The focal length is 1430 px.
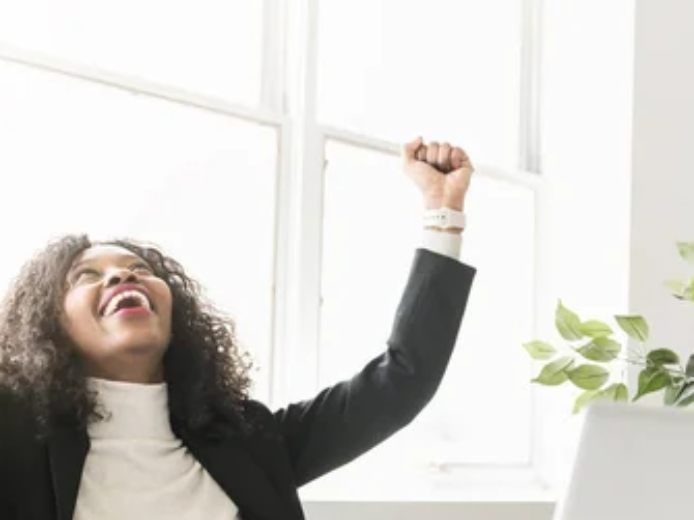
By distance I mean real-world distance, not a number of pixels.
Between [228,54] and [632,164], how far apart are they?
125 cm

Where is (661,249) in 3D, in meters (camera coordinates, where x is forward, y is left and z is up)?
(4.04, -0.88, 0.03)

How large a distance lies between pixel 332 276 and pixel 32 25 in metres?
1.01

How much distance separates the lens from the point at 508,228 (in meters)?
4.07

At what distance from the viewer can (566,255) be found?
4.09 meters

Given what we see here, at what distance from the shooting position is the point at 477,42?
410 cm

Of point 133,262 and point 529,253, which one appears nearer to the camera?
point 133,262

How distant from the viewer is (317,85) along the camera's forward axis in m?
3.51

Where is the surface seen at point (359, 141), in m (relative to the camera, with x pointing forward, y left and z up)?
(3.57, -0.03, 0.29)

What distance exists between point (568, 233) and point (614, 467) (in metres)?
3.04

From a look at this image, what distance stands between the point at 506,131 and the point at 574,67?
0.87ft

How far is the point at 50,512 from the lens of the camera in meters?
2.04

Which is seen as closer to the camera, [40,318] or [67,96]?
[40,318]

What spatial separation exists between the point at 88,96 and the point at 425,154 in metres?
0.77

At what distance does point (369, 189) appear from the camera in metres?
3.65

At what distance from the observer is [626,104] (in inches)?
157

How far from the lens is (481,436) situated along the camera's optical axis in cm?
390

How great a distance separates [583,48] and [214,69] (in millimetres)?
1287

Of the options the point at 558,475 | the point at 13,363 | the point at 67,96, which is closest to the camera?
the point at 13,363

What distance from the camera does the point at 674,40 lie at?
4169 millimetres

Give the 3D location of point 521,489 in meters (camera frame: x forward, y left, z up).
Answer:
(3.95, -0.48, -0.64)

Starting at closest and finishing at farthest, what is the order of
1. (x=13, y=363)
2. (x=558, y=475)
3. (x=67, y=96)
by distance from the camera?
(x=13, y=363) < (x=67, y=96) < (x=558, y=475)
